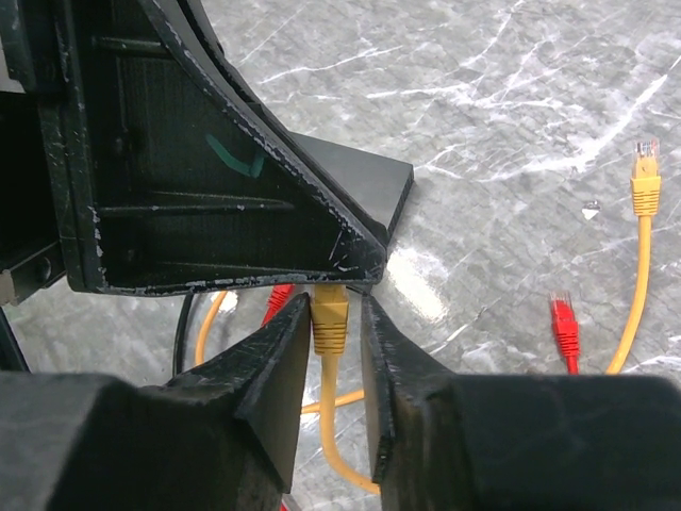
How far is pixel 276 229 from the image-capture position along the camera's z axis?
12.4 cm

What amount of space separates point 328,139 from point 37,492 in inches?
13.43

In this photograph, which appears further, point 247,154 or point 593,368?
point 593,368

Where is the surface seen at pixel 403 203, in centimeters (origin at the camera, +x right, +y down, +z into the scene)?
(4.2, -3.7, 31.8)

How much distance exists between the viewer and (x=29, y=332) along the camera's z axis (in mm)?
354

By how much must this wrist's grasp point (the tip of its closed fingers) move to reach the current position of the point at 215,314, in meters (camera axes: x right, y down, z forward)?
(-0.092, 0.026, 0.157)

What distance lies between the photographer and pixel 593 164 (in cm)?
30.5

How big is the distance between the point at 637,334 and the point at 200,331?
0.967 ft

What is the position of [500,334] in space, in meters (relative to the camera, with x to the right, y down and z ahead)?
(0.103, 0.055, 0.284)

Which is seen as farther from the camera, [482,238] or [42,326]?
[42,326]

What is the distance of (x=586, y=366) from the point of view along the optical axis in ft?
0.88

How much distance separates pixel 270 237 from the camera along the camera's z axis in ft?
0.41

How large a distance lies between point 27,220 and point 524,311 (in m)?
0.28

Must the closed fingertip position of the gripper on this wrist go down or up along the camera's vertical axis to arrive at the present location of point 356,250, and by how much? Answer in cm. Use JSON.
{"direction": "up", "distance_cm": 1.9}

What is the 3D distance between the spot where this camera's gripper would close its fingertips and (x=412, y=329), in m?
0.16

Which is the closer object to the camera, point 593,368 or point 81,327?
point 593,368

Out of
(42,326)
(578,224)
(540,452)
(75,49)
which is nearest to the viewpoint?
(540,452)

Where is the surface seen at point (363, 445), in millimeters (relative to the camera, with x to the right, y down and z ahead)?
(10, 129, 280)

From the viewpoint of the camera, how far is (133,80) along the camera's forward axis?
103 mm

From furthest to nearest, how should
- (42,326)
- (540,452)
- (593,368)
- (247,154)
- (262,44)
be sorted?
(262,44), (42,326), (593,368), (247,154), (540,452)

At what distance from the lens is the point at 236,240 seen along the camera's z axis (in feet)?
0.41

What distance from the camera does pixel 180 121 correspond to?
0.11 metres

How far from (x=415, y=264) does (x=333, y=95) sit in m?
0.17

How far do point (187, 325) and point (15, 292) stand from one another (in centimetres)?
24.6

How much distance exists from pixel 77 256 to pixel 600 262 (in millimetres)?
301

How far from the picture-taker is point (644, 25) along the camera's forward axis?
1.077ft

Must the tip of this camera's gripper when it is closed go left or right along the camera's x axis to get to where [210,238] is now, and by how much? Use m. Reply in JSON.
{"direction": "left", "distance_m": 0.035}
